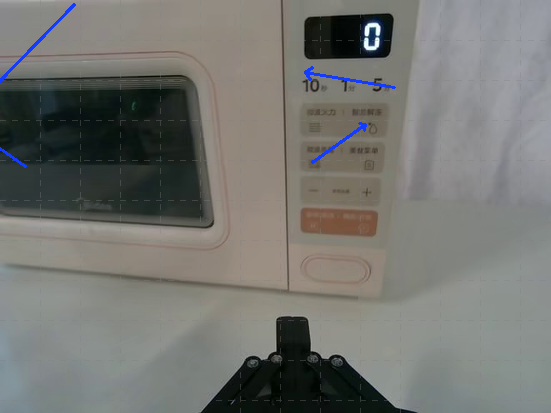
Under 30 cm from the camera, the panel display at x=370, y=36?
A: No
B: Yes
B
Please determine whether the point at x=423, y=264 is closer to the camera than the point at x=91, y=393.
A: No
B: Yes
A
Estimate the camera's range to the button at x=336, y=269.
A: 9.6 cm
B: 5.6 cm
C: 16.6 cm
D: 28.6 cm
D
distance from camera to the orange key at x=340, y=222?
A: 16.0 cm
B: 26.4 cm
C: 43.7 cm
B
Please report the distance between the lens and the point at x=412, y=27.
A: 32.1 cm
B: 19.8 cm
B
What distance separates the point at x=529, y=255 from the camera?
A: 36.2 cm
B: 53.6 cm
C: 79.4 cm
A
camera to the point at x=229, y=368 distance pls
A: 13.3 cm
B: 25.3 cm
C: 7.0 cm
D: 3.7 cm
B
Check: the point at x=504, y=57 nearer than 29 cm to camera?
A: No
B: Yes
A
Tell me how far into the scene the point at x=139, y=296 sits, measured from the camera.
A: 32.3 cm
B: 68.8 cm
A
